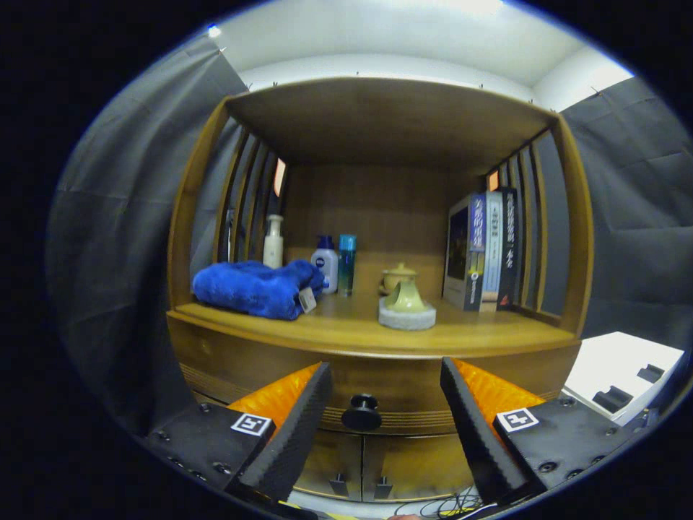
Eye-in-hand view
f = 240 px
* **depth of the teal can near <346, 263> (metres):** 0.52
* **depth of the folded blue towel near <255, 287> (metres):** 0.30
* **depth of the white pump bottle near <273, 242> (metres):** 0.54
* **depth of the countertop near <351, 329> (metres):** 0.27
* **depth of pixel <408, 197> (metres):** 0.58
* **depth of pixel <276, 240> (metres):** 0.54
